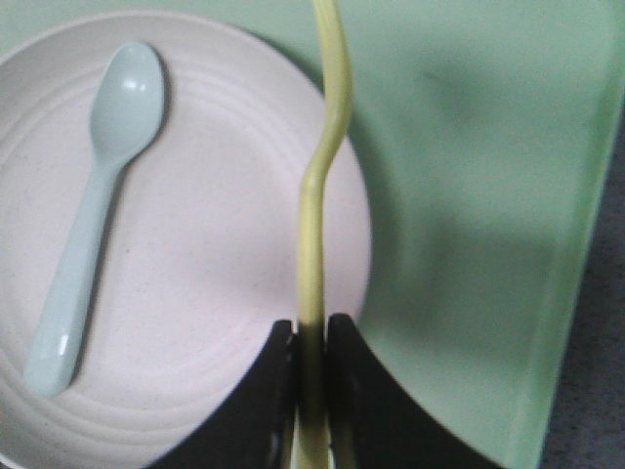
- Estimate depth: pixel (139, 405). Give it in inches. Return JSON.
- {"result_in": 8}
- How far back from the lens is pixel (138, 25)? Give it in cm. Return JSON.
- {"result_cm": 21}
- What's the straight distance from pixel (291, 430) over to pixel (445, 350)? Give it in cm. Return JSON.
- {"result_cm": 15}
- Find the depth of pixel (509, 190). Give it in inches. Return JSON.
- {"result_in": 9}
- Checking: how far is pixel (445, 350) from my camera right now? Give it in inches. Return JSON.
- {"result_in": 9}
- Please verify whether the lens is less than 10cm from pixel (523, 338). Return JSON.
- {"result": false}
